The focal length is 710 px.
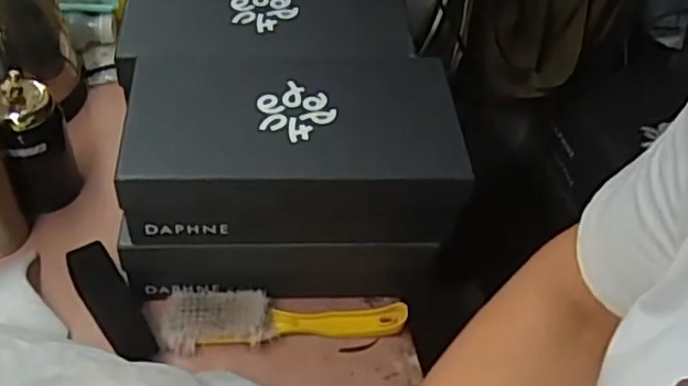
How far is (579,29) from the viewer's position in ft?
3.10

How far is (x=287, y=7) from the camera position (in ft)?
2.41

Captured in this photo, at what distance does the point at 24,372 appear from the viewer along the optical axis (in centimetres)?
55.6

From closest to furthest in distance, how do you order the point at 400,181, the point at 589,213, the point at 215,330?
the point at 589,213 → the point at 400,181 → the point at 215,330

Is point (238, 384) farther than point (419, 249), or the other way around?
point (419, 249)

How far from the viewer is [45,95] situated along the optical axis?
68.4cm

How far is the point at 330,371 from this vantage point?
681 mm

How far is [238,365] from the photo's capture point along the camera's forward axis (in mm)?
672

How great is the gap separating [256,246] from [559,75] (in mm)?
515

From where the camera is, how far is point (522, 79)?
99.5 centimetres

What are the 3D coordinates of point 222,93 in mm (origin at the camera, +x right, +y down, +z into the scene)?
(-111, -90, 633)

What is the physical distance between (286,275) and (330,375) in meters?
0.10

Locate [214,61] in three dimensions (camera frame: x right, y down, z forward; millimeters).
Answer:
(-123, -125, 661)

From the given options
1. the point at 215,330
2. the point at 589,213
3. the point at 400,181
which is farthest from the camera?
the point at 215,330

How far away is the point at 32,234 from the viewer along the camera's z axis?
2.406 feet

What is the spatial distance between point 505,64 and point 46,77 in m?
0.59

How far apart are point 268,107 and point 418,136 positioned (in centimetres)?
13.5

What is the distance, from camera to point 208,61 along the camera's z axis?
2.171 ft

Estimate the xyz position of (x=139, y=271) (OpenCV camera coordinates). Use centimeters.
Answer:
(-19.4, 7.4, 66.5)

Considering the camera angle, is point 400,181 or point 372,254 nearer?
point 400,181

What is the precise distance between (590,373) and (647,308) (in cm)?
11.0

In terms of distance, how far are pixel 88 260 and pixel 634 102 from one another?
86.3 centimetres

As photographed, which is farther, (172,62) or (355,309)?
(355,309)
